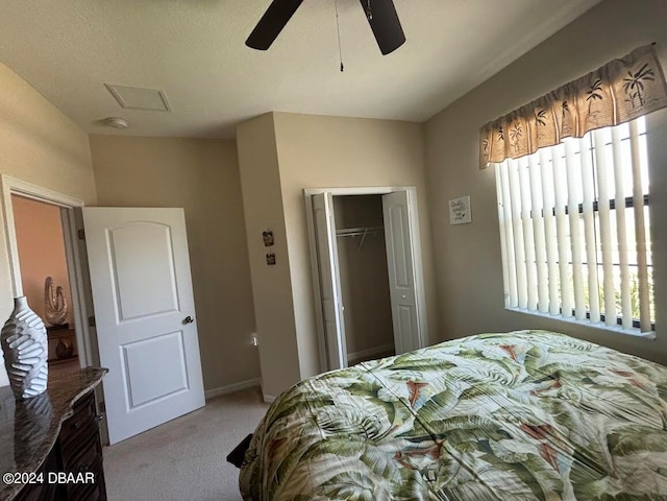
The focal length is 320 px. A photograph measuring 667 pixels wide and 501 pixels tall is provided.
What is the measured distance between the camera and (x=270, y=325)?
2.99 m

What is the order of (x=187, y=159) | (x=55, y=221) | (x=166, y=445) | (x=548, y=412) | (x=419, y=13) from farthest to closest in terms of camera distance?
1. (x=55, y=221)
2. (x=187, y=159)
3. (x=166, y=445)
4. (x=419, y=13)
5. (x=548, y=412)

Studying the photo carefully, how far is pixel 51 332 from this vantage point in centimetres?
400

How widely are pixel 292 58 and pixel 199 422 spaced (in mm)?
2997

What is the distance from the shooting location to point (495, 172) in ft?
8.52

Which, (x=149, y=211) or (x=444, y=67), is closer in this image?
(x=444, y=67)

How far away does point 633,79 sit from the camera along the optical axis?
5.44 ft

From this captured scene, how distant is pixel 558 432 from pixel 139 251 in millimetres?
3126

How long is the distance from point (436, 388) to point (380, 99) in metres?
2.37

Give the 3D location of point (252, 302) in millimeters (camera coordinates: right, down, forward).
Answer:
(-876, 559, 3445)

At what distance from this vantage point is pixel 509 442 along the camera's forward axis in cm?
107

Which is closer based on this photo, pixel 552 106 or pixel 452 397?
pixel 452 397

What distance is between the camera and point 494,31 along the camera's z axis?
6.53 ft

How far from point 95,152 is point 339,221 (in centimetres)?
250

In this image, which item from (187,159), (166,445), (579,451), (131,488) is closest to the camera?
(579,451)

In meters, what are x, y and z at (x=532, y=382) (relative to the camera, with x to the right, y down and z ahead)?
(0.91, 0.60, 1.46)

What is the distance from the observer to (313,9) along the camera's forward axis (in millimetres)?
1636

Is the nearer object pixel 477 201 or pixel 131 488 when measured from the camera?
pixel 131 488

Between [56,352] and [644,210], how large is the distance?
5923 millimetres

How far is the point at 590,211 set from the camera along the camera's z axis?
1947 millimetres

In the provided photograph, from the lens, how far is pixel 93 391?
1.60 m

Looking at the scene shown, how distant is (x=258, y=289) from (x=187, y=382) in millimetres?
1120

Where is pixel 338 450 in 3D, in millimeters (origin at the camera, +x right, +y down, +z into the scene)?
(16, 682, 1085)
